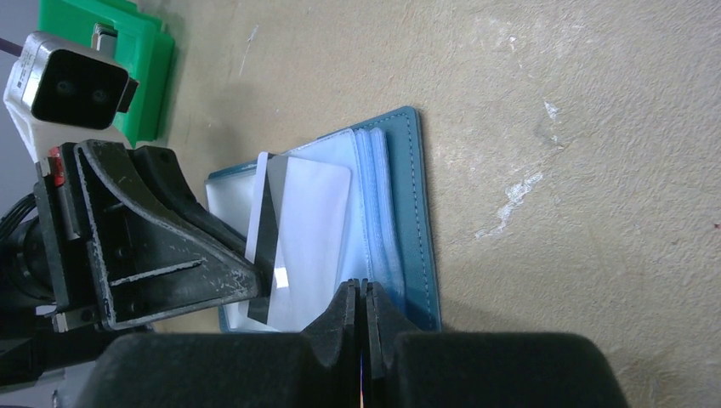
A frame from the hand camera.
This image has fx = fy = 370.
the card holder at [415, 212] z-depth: 14.3 centimetres
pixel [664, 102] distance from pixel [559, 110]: 2.6 centimetres
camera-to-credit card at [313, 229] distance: 17.5 centimetres
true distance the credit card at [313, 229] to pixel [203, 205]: 14.9 centimetres
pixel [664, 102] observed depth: 9.5 centimetres
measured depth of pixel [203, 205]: 28.5 centimetres
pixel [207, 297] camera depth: 18.5 centimetres
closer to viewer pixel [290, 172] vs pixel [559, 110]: pixel [559, 110]
